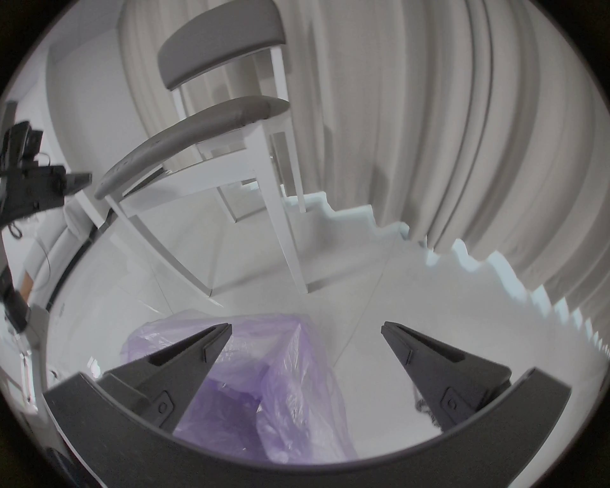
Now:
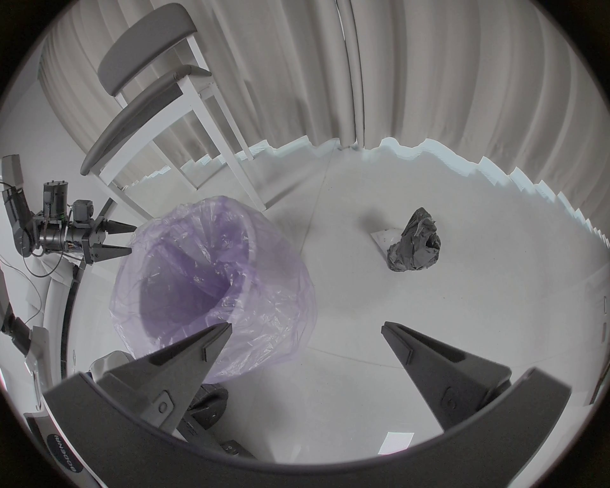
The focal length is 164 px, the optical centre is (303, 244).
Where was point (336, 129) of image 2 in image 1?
[409, 217]
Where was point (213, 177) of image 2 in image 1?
[257, 214]
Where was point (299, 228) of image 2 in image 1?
[340, 336]
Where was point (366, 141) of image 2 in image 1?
[438, 245]
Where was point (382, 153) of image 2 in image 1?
[447, 258]
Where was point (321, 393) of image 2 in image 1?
out of view
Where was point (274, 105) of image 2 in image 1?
[349, 165]
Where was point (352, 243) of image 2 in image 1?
[390, 374]
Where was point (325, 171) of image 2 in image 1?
[383, 265]
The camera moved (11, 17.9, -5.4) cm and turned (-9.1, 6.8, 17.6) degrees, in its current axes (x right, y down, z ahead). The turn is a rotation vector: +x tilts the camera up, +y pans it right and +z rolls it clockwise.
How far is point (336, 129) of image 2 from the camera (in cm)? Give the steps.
Match in image 1: (409, 217)
Lens distortion: too large to triangulate
Depth: about 56.6 cm
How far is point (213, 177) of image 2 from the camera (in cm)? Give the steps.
Match in image 1: (257, 214)
Lens distortion: too large to triangulate
Depth: about 74.2 cm
